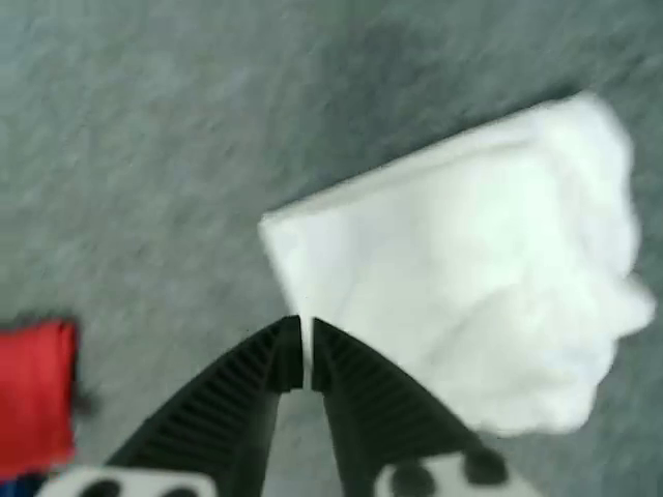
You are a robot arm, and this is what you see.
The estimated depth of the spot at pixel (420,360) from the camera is 26.3 centimetres.
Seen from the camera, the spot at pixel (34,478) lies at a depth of 26.6 centimetres.
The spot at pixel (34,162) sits 27.3 centimetres from the camera.
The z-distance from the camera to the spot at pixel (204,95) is 27.1 centimetres.
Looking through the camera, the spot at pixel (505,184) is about 26.1 centimetres away.
